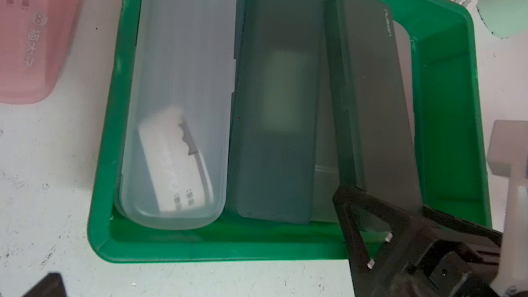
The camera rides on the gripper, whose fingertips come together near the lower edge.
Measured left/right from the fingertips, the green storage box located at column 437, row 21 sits 240 mm to the right.
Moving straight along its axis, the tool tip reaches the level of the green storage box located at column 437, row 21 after 312 mm.
